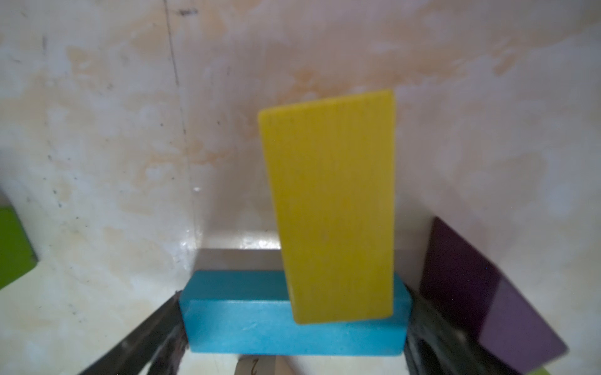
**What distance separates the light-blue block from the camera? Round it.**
3 inches

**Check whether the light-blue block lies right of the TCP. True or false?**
False

